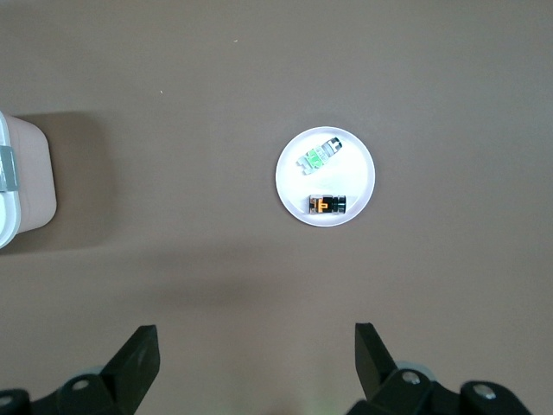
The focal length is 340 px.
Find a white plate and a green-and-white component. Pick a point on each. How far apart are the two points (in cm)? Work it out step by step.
White plate: pixel (289, 178), depth ≈ 63.1 cm
Green-and-white component: pixel (317, 155), depth ≈ 60.4 cm
Gap across the image ≈ 6.4 cm
Depth gap = 63.1 − 60.4 = 2.7 cm
Straight-line distance = √(gap across the image² + depth gap²) = √(6.4² + 2.7²) = 6.9 cm
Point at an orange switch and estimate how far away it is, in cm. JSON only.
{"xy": [327, 204], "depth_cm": 60.7}
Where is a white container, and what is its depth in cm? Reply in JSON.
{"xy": [26, 173], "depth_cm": 52.9}
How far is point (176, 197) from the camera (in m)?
0.635
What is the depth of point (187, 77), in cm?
61.8
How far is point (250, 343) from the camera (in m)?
0.659
